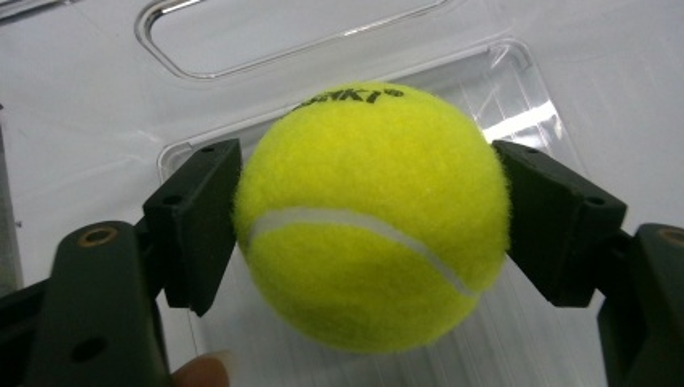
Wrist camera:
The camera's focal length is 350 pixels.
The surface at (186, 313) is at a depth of 12.5 cm.
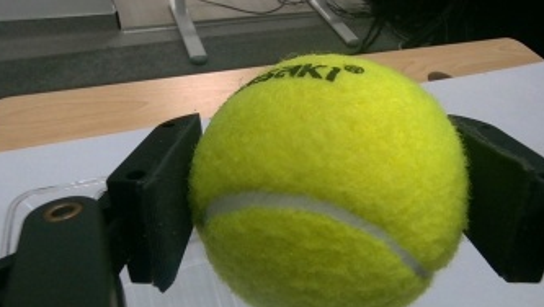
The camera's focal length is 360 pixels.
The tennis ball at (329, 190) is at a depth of 6.9 cm.
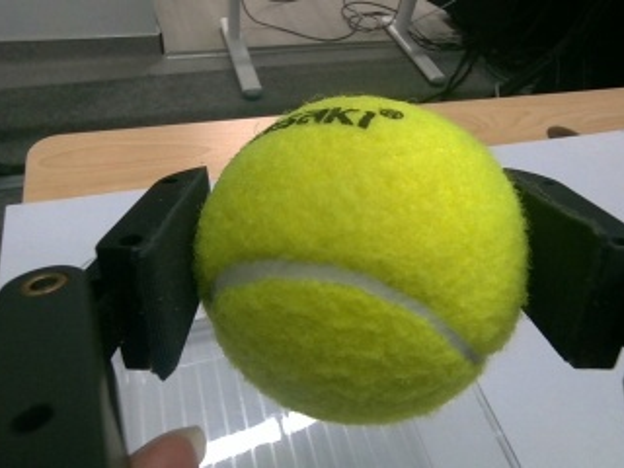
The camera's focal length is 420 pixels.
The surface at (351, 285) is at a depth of 7.0 cm.
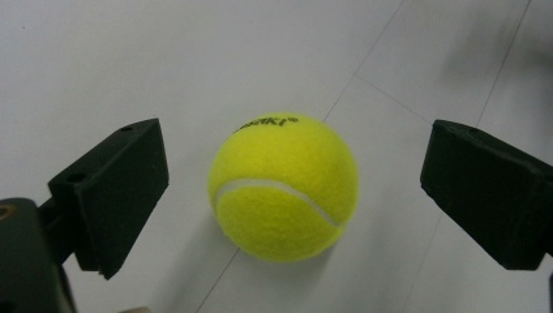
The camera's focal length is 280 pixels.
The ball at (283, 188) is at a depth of 10.1 cm.
